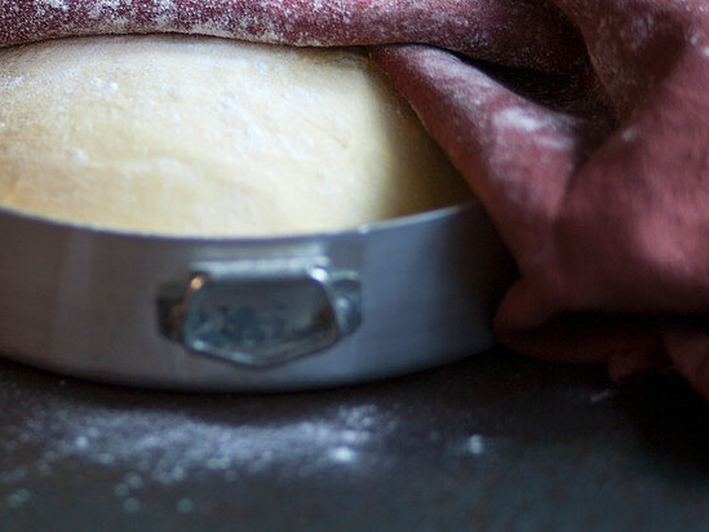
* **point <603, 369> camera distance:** 0.687 m
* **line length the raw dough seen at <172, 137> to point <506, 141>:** 0.124 m
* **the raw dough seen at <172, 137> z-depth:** 0.675 m
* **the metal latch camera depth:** 0.642 m
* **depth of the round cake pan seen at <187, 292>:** 0.635 m
